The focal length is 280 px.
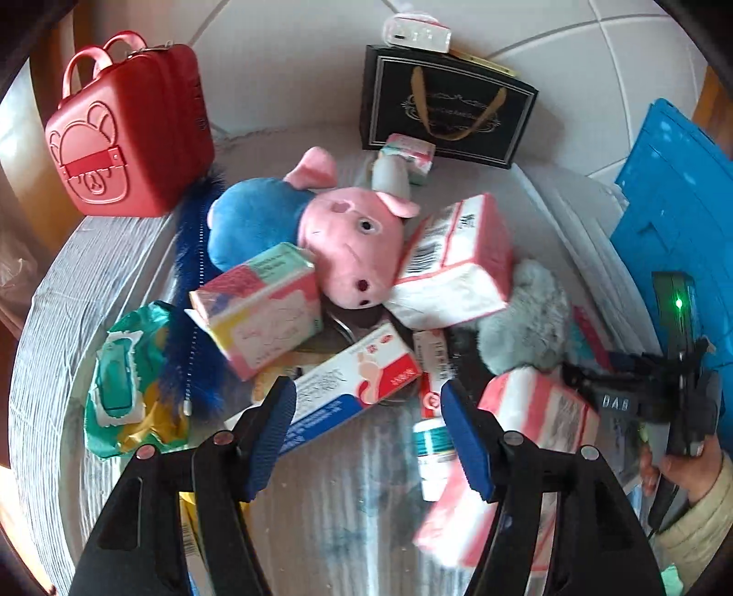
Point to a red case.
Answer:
(133, 133)

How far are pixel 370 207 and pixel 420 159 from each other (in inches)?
6.80

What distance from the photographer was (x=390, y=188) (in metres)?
0.285

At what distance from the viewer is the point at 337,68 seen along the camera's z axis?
362mm

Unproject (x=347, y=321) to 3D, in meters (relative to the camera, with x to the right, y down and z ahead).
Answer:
(-0.014, 0.008, 0.208)

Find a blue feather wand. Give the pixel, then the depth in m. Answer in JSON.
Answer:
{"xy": [188, 263], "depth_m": 0.221}

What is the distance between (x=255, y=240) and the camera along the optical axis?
0.630 feet

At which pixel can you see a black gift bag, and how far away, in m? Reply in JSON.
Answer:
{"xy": [445, 110], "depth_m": 0.335}

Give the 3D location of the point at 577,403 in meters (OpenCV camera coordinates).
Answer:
(0.138, 0.061, 0.138)

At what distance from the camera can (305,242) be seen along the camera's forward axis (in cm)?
19.7

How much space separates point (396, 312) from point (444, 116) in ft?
1.112

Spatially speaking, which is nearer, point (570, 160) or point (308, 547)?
point (308, 547)

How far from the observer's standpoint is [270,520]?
0.495 ft

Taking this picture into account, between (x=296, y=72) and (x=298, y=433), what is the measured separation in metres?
0.548

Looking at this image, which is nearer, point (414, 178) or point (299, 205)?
point (299, 205)

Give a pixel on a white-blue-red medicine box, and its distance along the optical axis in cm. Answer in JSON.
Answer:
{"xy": [353, 385], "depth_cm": 17.0}

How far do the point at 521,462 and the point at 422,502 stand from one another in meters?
0.144

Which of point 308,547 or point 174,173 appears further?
point 174,173

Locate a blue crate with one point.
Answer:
(674, 193)

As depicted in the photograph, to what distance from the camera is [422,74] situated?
0.926 feet

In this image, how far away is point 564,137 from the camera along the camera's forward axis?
43.8 centimetres

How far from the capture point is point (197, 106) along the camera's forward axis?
233 mm

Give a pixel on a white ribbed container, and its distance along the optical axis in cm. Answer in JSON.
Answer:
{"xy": [391, 176], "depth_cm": 29.7}
